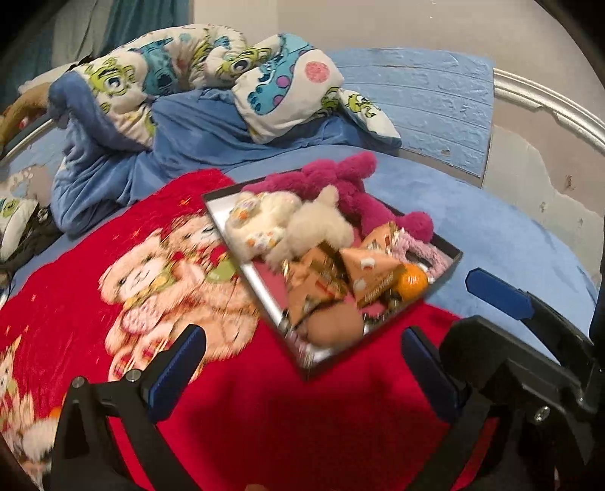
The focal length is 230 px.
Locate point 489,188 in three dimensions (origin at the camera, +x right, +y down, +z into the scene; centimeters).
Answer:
(56.2, -21.1, 50.8)

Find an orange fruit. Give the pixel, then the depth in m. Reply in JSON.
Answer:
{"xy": [413, 280], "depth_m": 0.186}

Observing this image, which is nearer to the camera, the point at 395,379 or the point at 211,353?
the point at 395,379

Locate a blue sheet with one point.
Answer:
[503, 234]

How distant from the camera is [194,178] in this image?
489mm

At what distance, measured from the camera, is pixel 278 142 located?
0.66m

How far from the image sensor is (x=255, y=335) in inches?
7.57

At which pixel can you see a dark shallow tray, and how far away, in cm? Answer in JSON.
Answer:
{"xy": [455, 257], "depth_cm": 20.7}

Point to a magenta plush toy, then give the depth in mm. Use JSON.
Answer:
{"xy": [352, 189], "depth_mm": 268}

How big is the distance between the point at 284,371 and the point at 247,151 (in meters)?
0.65

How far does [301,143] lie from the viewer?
2.218 ft

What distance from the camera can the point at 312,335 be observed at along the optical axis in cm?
15.6

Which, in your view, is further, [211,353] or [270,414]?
[211,353]

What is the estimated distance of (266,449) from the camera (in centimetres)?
11.7

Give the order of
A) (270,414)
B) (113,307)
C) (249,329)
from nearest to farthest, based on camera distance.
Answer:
(270,414)
(249,329)
(113,307)

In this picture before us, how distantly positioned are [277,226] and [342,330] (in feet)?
0.45

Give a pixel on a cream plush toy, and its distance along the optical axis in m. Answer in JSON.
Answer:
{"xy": [299, 227], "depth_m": 0.206}

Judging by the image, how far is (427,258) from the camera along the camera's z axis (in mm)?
225

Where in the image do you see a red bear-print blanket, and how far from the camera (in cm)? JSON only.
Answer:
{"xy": [159, 280], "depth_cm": 25.4}

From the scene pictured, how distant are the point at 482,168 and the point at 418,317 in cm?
62.2

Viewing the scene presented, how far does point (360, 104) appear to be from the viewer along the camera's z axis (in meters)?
0.64

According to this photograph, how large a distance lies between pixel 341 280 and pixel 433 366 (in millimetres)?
124

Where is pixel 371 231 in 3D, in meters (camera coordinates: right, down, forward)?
(0.077, -0.030, 0.253)
